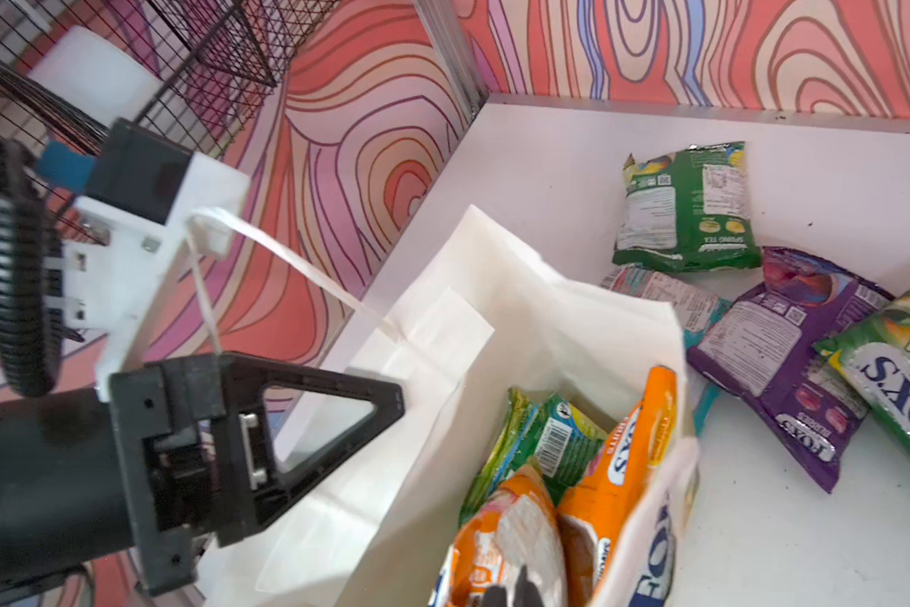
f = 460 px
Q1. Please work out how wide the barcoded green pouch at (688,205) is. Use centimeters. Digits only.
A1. 11.9

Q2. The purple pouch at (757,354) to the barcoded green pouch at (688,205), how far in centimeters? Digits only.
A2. 17.1

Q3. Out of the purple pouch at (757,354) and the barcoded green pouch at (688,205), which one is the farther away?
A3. barcoded green pouch

